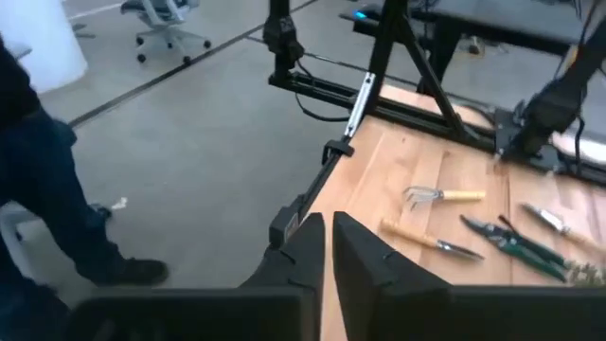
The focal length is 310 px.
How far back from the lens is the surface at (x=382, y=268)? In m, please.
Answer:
That's 0.066 metres.
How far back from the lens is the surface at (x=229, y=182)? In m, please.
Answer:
That's 1.720 metres.
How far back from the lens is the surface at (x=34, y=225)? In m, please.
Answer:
That's 1.412 metres.
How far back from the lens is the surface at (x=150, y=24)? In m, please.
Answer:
That's 2.544 metres.
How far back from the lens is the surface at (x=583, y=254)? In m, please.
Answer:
That's 0.511 metres.
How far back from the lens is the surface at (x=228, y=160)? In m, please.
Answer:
That's 1.853 metres.
